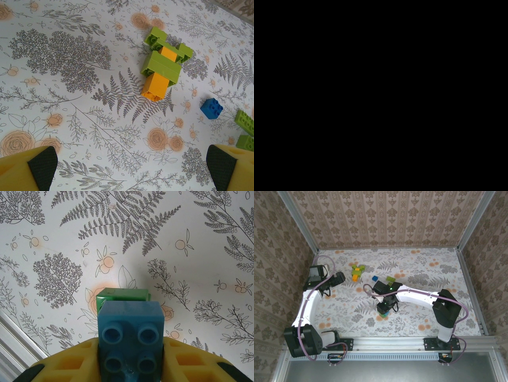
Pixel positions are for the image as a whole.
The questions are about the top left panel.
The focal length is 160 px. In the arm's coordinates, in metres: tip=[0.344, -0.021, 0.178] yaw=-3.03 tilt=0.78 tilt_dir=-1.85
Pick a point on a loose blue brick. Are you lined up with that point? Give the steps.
Loose blue brick: pixel (211, 108)
Where the gripper would land if lowered vertically: (94, 142)
Offset right in the picture ≈ 0.226 m
Offset up in the picture ≈ 0.061 m
Picture right, in the arm's axes = (cos(yaw), sin(yaw)) = (cos(-3.03), sin(-3.03)) = (-0.994, -0.111)
Picture up, in the arm's axes = (-sin(yaw), cos(yaw)) = (0.111, -0.994)
Move = offset right * picture right + offset up * picture up = 0.226 * (-0.994, -0.111) + 0.061 * (0.111, -0.994) = (-0.218, -0.086) m
New position = tip + move = (0.344, -0.021) + (-0.218, -0.086) = (0.126, -0.107) m
Distance to move = sqrt((-0.218)^2 + (-0.086)^2) = 0.234 m
Lined up (within 0.02 m)? 0.234 >= 0.02, so no
